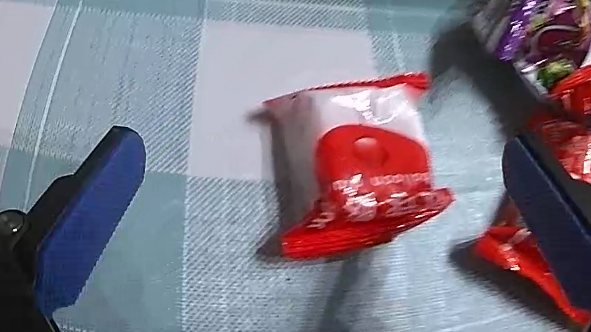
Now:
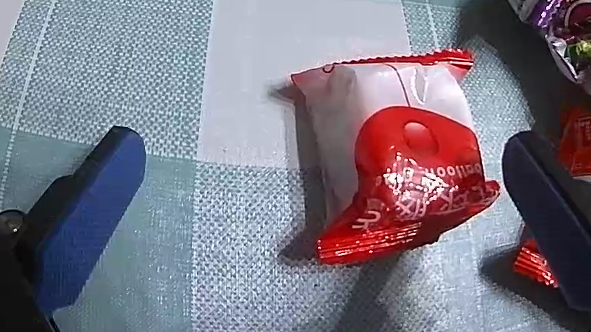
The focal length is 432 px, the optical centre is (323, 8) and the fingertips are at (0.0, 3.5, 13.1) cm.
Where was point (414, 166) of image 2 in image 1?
[362, 175]
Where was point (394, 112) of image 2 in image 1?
[346, 130]
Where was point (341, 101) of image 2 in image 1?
[305, 122]
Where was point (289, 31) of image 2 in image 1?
[266, 64]
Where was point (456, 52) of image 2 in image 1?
[412, 75]
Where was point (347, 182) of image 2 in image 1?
[311, 190]
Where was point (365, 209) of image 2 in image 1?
[319, 212]
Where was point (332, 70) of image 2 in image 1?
[297, 96]
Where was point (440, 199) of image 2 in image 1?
[388, 203]
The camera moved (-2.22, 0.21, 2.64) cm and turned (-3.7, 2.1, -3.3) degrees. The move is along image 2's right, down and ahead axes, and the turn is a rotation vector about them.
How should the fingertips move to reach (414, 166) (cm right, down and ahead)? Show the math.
Same point in image 1: (362, 175)
Lens distortion: small
Corrected for the turn = (362, 175) rotated by (3.7, -2.1, 3.3) degrees = (337, 145)
Parallax in x = 337 - 414 = -77 px
Pixels from centre = 337 - 323 = 14 px
Depth = (focal length * move right - pixels from centre * move ahead) / parallax = (432 * (-2.22) - 14 * 2.64) / (-77) = (-959.04 - 36.96) / (-77) = -996 / (-77) = 12.9 cm
Right of the camera: about 2.9 cm
Down from the camera: about 5.0 cm
From the fingertips = (right, down, depth) - fingertips = (2.9, 5.0, 12.9) - (0.0, 3.5, 13.1) = (2.9, 1.5, -0.2) cm
Between the fingers? maybe
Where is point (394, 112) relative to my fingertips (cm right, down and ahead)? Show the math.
Same point in image 1: (346, 130)
Lens distortion: small
Corrected for the turn = (346, 130) rotated by (3.7, -2.1, 3.3) degrees = (324, 101)
Parallax in x = 324 - 394 = -70 px
Pixels from centre = 324 - 323 = 1 px
Depth = (focal length * move right - pixels from centre * move ahead) / parallax = (432 * (-2.22) - 1 * 2.64) / (-70) = (-959.04 - 2.64) / (-70) = -961.68 / (-70) = 13.7 cm
Right of the camera = (x - centre x) * depth / focal length = (394 - 323) * 13.7 / 432 = 2.3 cm
Down from the camera = (y - centre y) * depth / focal length = (112 - 8) * 13.7 / 432 = 3.3 cm
From the fingertips = (right, down, depth) - fingertips = (2.3, 3.3, 13.7) - (0.0, 3.5, 13.1) = (2.3, -0.2, 0.6) cm
Between the fingers? maybe
